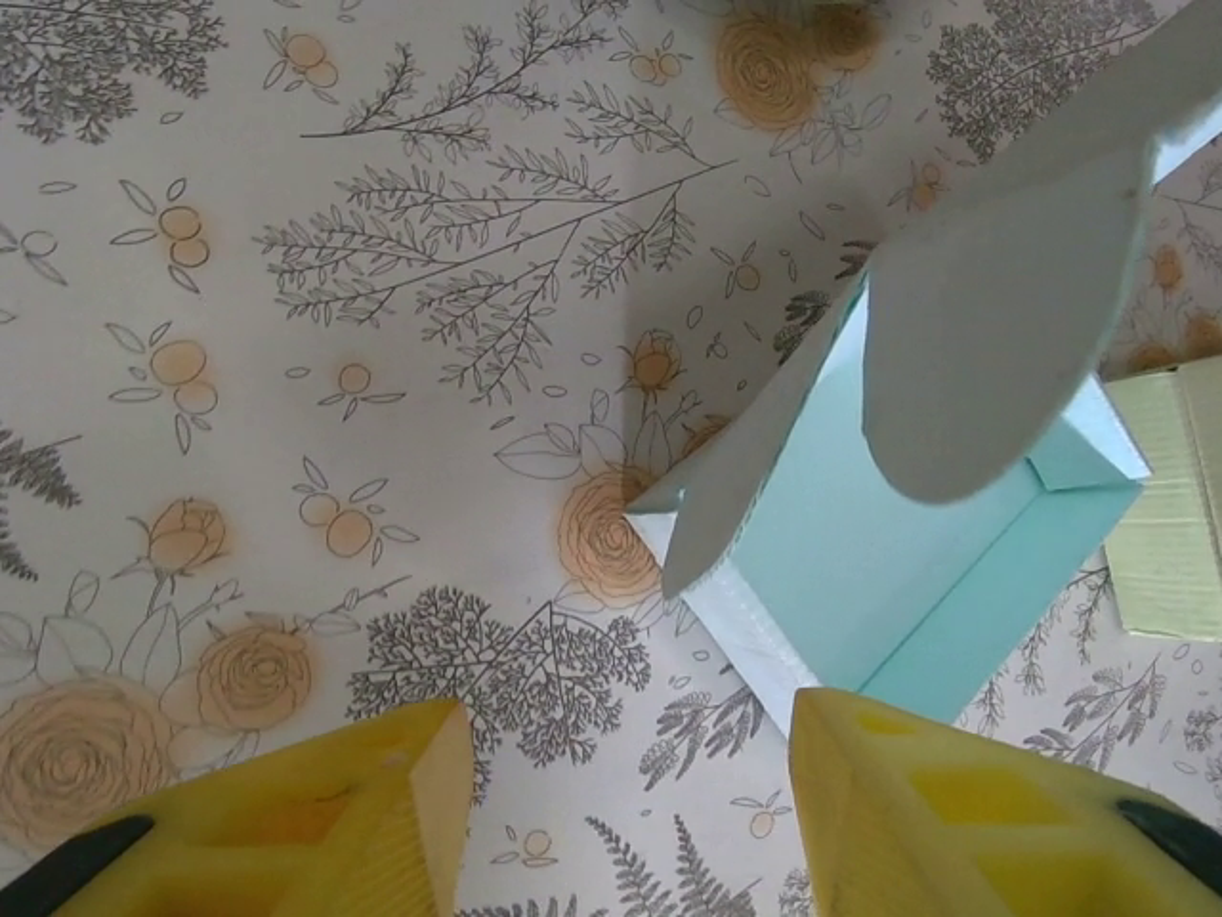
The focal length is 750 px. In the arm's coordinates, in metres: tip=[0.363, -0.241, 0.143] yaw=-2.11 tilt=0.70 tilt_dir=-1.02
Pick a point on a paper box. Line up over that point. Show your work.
Paper box: pixel (1165, 558)
Going straight down, the gripper lands at: (468, 649)
Offset right in the picture ≈ 0.256 m
Offset up in the picture ≈ 0.022 m
Picture right, in the arm's axes = (cos(yaw), sin(yaw)) = (cos(-2.11), sin(-2.11)) = (-0.513, -0.858)
Picture up, in the arm's axes = (-sin(yaw), cos(yaw)) = (0.858, -0.513)
Move = offset right * picture right + offset up * picture up = 0.256 * (-0.513, -0.858) + 0.022 * (0.858, -0.513) = (-0.112, -0.231) m
Goal = tip + move = (0.363, -0.241) + (-0.112, -0.231) = (0.251, -0.472) m
Length of the move = sqrt((-0.112)^2 + (-0.231)^2) = 0.257 m
Lined up before the move (within 0.02 m)? 0.257 >= 0.02, so no
